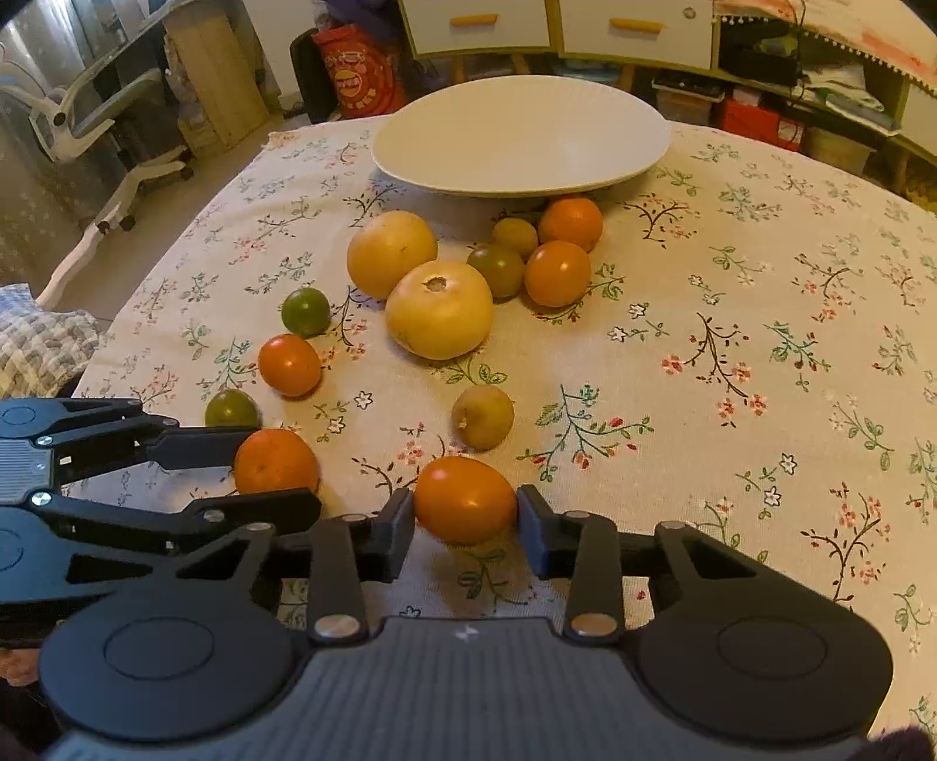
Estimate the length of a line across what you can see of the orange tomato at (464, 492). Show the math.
Actual size ≈ 3.3 cm
Endpoints: (464, 456), (464, 545)
Apparent size = 545 - 456 = 89 px
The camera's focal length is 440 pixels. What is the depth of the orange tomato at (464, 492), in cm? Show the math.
Depth = focal length * actual size / apparent size = 440 * 3.3 / 89 = 16.3 cm
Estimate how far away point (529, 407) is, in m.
0.19
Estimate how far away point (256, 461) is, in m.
0.17
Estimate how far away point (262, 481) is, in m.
0.16
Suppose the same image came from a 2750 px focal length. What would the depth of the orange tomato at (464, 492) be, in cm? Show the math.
Depth = focal length * actual size / apparent size = 2750 * 3.3 / 89 = 102.0 cm
